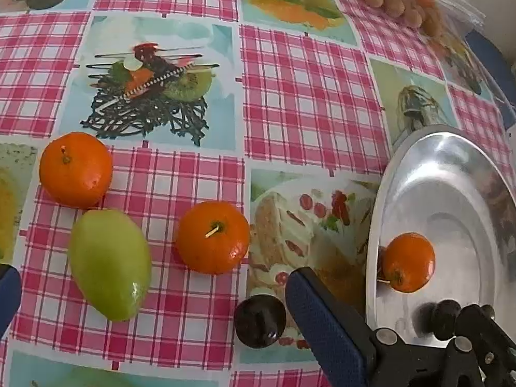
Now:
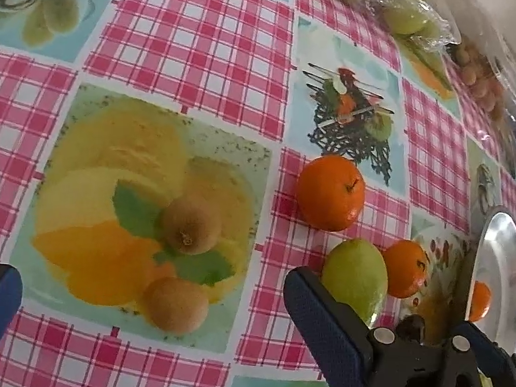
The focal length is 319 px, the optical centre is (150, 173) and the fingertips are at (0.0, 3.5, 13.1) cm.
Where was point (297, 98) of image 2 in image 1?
[74, 93]
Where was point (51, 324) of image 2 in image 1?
out of view
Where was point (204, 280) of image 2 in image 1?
out of view
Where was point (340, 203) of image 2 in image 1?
[58, 178]
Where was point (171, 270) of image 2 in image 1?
out of view
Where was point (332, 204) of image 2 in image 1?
[52, 181]
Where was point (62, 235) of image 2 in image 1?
out of view
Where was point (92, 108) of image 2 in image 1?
out of view
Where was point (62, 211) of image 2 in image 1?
out of view
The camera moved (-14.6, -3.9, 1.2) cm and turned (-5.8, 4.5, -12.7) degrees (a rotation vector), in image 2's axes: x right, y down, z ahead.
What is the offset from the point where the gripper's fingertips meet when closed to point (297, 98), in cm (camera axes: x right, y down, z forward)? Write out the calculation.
In image 1: (74, 93)
Lens distortion: too large to triangulate
Depth ≈ 18.3 cm
Right of the camera ≈ 9.3 cm
Down from the camera ≈ -4.7 cm
From the fingertips = (right, down, depth) - fingertips = (9.3, -4.7, 18.3) - (0.0, 3.5, 13.1) = (9.3, -8.2, 5.2) cm
Between the fingers? no
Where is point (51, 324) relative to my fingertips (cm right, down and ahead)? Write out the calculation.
In image 1: out of view, so can't triangulate
Depth ≈ 12.8 cm
Right of the camera ≈ -4.5 cm
Down from the camera ≈ 6.9 cm
From the fingertips = (right, down, depth) - fingertips = (-4.5, 6.9, 12.8) - (0.0, 3.5, 13.1) = (-4.5, 3.4, -0.3) cm
Between the fingers? no
